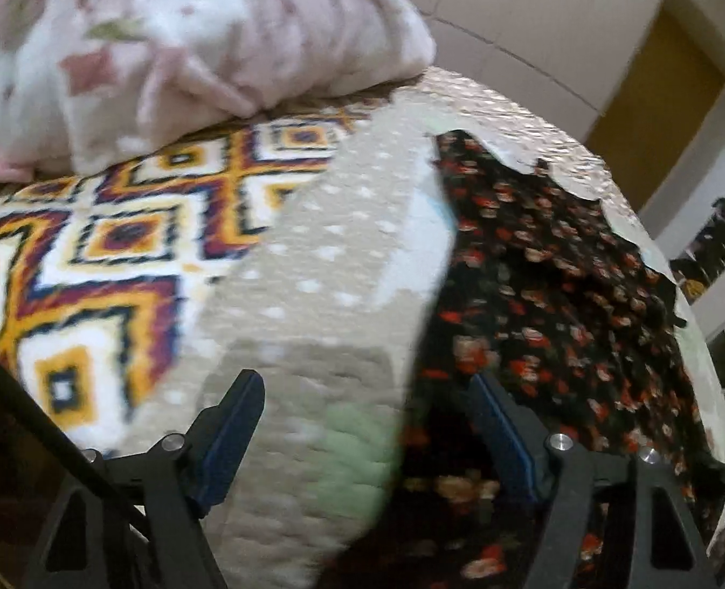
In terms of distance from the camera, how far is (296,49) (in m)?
0.29

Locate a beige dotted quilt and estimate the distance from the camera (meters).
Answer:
(328, 260), 0.237 meters

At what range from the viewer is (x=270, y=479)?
0.440ft

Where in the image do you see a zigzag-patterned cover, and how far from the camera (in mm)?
(101, 249), 177 mm

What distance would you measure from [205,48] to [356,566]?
0.38 m

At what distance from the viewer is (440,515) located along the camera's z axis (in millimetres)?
130

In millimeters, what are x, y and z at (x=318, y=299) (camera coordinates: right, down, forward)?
(-28, 3, 211)

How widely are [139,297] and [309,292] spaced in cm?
11.0

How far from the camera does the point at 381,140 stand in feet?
1.31

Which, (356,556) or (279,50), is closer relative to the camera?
(356,556)

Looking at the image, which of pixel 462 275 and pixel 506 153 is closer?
pixel 462 275

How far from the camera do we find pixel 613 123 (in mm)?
1887

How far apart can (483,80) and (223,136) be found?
1967mm

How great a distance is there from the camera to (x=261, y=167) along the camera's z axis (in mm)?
292

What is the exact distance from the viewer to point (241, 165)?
0.941 ft

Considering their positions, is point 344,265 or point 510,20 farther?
point 510,20

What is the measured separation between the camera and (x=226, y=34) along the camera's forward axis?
212 mm

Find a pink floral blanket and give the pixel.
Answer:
[155, 28]

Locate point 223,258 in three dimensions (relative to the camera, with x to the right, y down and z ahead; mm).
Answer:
(-97, -25, 216)

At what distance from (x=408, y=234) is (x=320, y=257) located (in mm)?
92
